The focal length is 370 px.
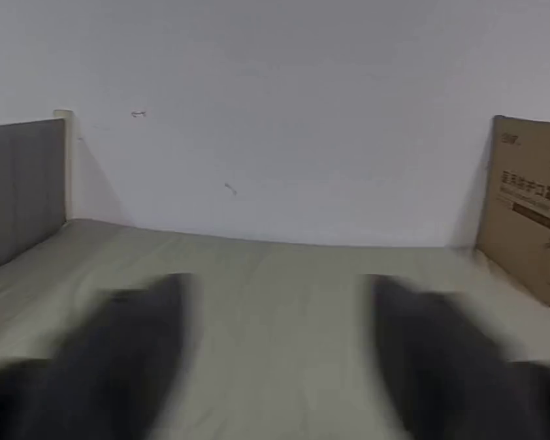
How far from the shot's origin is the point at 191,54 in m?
1.085

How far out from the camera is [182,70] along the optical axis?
110.1 centimetres

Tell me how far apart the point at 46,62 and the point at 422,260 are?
1.467 m

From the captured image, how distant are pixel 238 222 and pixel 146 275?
411 millimetres

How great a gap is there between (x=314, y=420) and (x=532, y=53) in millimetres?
1362

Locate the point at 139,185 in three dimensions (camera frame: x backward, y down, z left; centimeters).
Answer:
(-122.2, -10.5, 46.4)

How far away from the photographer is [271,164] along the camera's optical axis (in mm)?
1200

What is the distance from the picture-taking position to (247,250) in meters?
1.173

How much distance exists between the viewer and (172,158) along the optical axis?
119.4 centimetres

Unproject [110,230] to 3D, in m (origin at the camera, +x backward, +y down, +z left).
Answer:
(-1.186, 0.055, 0.548)

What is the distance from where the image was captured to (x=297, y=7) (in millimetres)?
1035

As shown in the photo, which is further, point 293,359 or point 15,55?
point 15,55

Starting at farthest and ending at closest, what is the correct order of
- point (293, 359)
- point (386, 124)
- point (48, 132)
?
point (386, 124), point (48, 132), point (293, 359)

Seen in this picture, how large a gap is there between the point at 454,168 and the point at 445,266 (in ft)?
1.157

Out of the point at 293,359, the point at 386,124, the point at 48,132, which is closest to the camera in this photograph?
the point at 293,359

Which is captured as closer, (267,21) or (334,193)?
(267,21)

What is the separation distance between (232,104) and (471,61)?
84.3 centimetres

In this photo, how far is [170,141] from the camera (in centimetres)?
117.6

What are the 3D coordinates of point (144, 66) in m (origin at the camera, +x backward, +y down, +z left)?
(-1.095, -0.488, 0.436)

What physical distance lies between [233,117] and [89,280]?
65.9cm

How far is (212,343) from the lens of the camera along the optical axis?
71.2 centimetres

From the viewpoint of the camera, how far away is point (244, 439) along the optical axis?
0.497 metres
